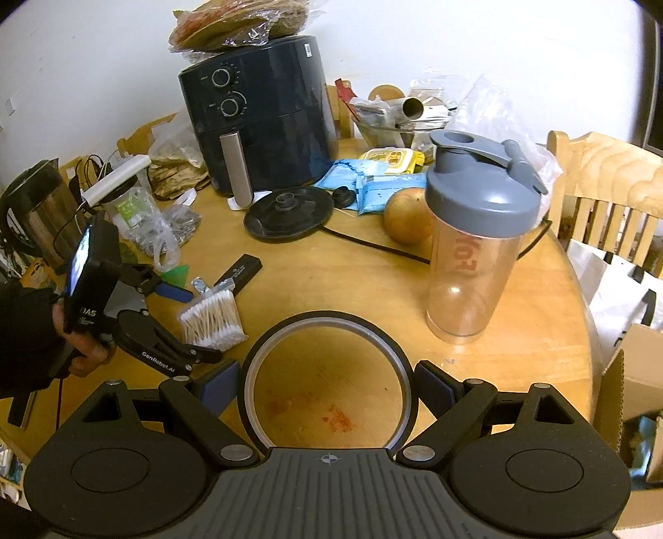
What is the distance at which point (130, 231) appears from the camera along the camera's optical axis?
1.797ft

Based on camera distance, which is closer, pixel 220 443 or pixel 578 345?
pixel 220 443

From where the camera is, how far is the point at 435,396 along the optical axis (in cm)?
11.3

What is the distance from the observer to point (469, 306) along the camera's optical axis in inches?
10.13

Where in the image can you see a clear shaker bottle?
(476,249)

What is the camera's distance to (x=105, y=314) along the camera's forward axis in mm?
224

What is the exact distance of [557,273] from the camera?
0.33 metres

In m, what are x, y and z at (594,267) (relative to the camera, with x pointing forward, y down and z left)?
(0.375, -0.037, -0.445)

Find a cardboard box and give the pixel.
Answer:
[630,382]

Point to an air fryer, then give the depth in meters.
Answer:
(257, 115), 0.438 meters

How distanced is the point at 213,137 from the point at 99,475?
21.92 inches

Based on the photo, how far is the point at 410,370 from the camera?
13.6cm

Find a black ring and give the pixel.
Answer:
(327,319)

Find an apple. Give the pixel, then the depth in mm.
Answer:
(406, 220), 374 mm

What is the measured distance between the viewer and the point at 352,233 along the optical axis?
1.456 feet

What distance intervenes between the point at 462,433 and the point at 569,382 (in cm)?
28.9

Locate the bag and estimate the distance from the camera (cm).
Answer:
(213, 317), 34.5 cm

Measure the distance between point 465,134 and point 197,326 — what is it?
333mm

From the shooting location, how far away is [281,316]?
0.36 metres

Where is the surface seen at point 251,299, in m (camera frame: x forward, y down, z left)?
(0.387, 0.013, 0.097)

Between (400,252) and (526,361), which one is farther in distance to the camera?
(400,252)

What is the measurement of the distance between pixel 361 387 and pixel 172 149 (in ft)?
2.15
